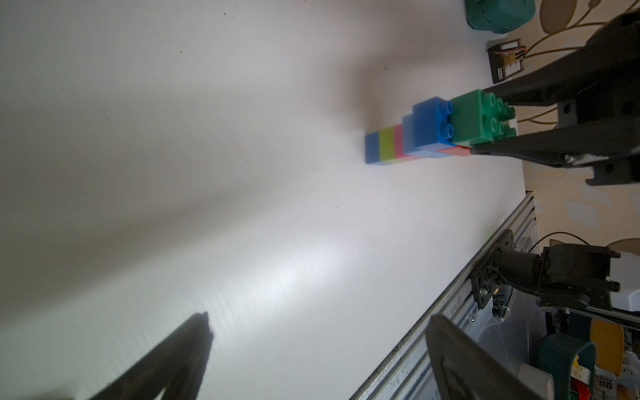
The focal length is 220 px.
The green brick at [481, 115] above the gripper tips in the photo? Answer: Yes.
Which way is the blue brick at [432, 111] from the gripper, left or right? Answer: It's right for the blue brick at [432, 111].
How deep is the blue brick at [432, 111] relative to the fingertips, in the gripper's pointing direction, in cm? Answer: 12.2 centimetres in the pointing direction.
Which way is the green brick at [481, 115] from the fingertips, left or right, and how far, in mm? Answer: I'd say 114 millimetres to the right.
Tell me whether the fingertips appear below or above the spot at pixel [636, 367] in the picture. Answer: The fingertips appear above the spot at pixel [636, 367] in the picture.
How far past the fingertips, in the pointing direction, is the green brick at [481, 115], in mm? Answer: I'd say 102 millimetres.
